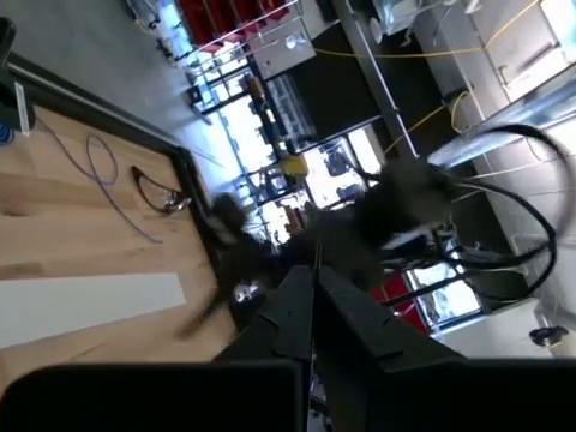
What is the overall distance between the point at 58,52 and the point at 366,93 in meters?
2.966

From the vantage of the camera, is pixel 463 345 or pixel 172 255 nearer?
pixel 172 255

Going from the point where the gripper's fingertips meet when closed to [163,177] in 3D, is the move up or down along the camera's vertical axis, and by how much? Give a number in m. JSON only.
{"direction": "up", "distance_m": 0.092}

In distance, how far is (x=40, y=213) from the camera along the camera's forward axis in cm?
37.6

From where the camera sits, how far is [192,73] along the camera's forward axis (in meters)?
4.278

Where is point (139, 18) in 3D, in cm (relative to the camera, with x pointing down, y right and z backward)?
(-184.4, -138.5, -359.7)

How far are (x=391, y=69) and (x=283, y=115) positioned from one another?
129.2 cm

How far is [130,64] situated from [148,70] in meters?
0.363

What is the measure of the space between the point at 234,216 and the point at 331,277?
222mm

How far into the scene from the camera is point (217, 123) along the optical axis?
13.558 feet

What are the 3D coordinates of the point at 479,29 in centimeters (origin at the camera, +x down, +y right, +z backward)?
(-168.2, 172.5, -351.9)

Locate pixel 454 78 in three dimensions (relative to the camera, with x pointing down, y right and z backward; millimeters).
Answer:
(-1429, 1729, -4066)

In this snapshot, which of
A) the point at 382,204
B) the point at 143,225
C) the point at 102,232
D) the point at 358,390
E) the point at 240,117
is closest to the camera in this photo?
the point at 358,390

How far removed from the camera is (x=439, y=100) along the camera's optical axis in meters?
4.215

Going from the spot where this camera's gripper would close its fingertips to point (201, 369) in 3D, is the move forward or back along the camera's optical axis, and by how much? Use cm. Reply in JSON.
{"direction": "back", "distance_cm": 7.5}

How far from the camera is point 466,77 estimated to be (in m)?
3.922

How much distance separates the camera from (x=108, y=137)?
1.872 feet

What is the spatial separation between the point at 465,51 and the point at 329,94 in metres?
1.370

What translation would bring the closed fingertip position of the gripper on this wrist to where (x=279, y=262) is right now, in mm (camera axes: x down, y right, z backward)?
(17, -15, -200)

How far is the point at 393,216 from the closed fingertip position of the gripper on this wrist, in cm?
19.9

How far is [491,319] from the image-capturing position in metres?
4.181

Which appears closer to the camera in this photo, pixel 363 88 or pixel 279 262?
pixel 279 262

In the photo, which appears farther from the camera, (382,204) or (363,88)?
(363,88)

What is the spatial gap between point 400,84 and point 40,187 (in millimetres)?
4332

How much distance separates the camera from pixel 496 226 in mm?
4321

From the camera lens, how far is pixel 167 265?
59.0 cm

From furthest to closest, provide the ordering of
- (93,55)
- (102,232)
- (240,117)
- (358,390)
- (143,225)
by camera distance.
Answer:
(240,117) > (93,55) > (143,225) > (102,232) > (358,390)
